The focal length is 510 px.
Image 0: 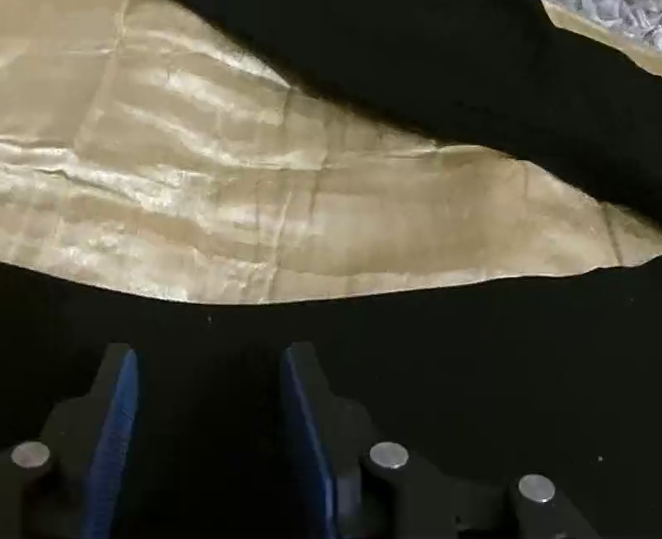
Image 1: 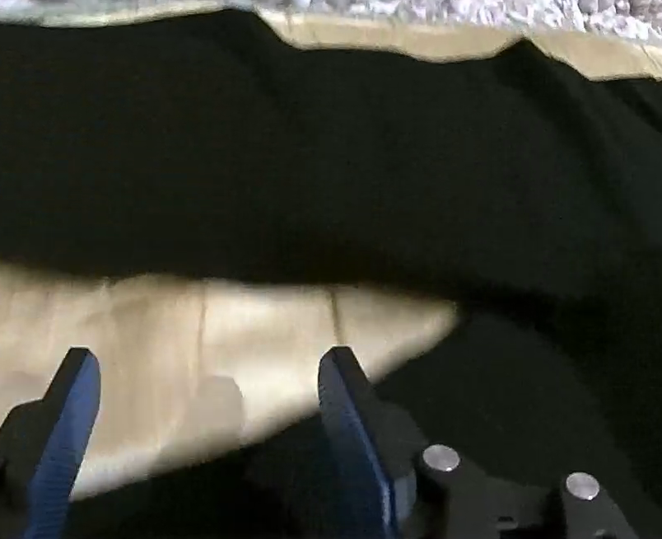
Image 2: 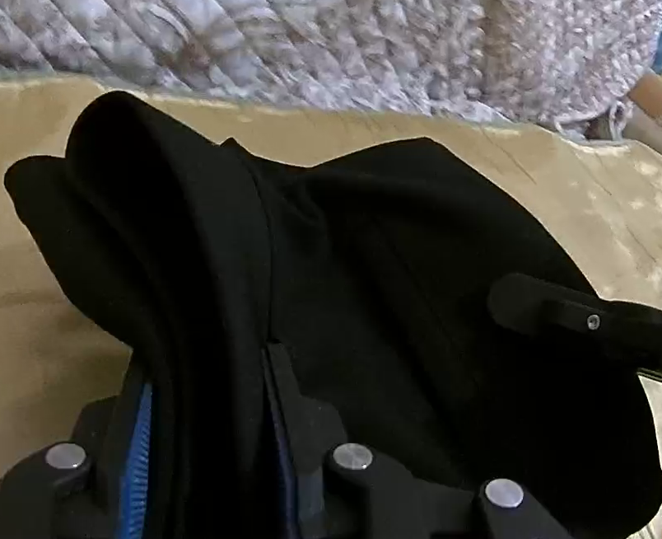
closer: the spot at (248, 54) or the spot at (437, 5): spot at (248, 54)
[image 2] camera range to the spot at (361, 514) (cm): 7.3
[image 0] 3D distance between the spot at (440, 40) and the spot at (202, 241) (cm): 16.5
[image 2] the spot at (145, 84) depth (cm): 38.5
